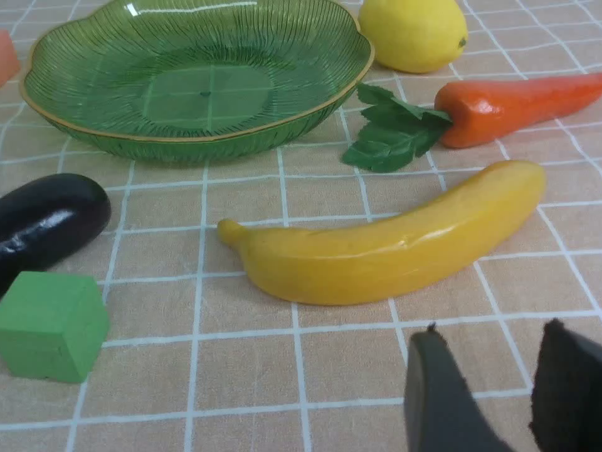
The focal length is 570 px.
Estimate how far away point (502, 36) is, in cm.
49.3
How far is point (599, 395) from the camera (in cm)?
8.7
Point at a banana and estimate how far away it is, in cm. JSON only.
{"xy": [367, 262], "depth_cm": 26.0}
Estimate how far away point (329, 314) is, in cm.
27.7
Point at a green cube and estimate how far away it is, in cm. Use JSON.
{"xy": [49, 321], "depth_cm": 23.6}
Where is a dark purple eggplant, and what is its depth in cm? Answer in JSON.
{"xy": [44, 220], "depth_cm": 29.0}
